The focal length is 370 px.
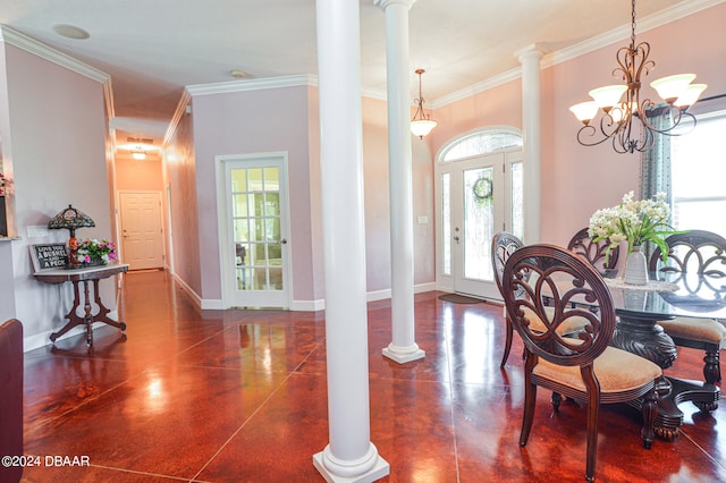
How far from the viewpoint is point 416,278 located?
19.1 ft

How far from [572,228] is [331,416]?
3626 millimetres

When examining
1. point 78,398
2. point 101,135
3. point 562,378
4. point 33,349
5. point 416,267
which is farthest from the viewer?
point 416,267

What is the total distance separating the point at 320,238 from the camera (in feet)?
16.2

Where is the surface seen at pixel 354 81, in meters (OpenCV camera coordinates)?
(-0.04, -0.71, 1.63)

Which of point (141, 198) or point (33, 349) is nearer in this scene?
point (33, 349)

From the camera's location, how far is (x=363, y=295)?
5.57 feet

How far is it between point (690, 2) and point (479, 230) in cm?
309

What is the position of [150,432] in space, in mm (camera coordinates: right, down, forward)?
(-1243, 1117, 2146)

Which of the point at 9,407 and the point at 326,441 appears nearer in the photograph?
the point at 9,407

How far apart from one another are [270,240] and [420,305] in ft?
7.29

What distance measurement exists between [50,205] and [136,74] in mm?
1868

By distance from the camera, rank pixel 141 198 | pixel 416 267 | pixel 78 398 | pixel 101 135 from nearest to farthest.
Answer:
pixel 78 398 → pixel 101 135 → pixel 416 267 → pixel 141 198

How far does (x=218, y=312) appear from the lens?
4922 millimetres

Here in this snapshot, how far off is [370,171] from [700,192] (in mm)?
3571

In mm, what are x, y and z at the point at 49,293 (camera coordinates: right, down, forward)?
(-3246, 534, 3801)

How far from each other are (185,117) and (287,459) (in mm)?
5128

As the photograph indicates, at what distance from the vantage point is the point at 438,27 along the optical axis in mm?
3551

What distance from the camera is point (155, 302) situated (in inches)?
224

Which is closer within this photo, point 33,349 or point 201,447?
point 201,447

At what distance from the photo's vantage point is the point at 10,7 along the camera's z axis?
3.06 m

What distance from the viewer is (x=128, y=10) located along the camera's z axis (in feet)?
10.3

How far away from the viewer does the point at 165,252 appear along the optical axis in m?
9.48
